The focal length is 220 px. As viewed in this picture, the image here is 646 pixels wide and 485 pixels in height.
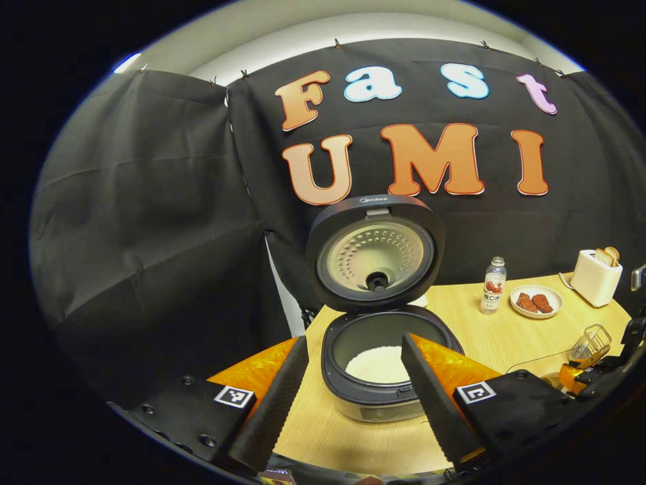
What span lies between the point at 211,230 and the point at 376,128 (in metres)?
0.772

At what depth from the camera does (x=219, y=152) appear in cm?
85.5

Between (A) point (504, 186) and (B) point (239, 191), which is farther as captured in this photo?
(B) point (239, 191)

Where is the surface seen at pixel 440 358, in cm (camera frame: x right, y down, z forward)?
(6.4, 7.5, 9.1)

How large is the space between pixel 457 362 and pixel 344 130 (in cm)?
87.3

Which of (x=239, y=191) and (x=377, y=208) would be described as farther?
(x=239, y=191)

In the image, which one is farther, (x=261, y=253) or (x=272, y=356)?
(x=261, y=253)

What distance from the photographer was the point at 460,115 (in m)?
0.520

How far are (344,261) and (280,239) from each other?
0.801 metres

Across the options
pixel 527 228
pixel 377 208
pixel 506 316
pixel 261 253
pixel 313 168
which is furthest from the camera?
pixel 261 253

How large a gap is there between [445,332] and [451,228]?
526 millimetres

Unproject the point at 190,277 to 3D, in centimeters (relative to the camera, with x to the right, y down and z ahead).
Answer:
(-46.8, 13.4, 64.3)

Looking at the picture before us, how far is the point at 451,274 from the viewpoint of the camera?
28.71 inches

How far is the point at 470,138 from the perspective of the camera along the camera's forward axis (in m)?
0.537

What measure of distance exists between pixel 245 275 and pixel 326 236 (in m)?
0.753

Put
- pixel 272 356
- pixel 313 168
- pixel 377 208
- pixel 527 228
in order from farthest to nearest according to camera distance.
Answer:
1. pixel 313 168
2. pixel 527 228
3. pixel 377 208
4. pixel 272 356

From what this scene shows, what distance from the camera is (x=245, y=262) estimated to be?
3.105ft

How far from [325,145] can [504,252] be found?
853 mm

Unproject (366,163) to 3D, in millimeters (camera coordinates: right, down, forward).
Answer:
(156, -338, 744)

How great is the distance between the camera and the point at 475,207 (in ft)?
2.024

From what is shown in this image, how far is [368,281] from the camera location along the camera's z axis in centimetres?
39.2

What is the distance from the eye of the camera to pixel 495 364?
0.286 metres

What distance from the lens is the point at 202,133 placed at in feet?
2.487
